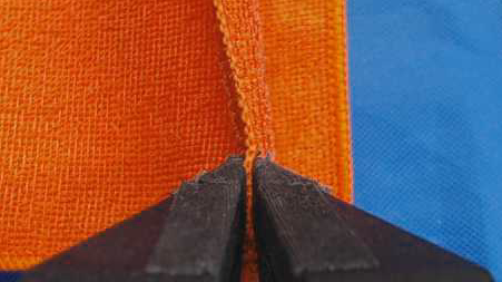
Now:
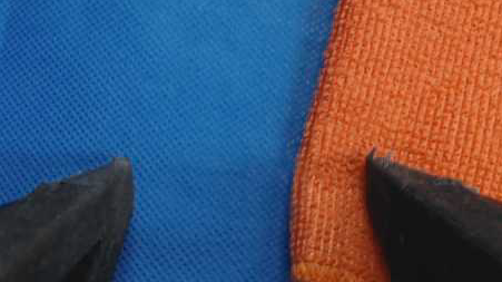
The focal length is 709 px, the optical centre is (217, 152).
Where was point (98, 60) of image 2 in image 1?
out of view
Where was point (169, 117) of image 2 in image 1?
out of view
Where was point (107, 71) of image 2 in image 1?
out of view
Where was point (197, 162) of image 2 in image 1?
out of view
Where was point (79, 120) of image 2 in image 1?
out of view
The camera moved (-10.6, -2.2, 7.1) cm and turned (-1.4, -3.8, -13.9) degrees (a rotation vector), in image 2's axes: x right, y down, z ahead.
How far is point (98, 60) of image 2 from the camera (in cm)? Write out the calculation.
Match in image 1: out of view, so can't triangulate
Depth by eye ≈ 17.1 cm
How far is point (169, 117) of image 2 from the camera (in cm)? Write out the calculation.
Match in image 1: out of view, so can't triangulate
Depth by eye ≈ 16.7 cm
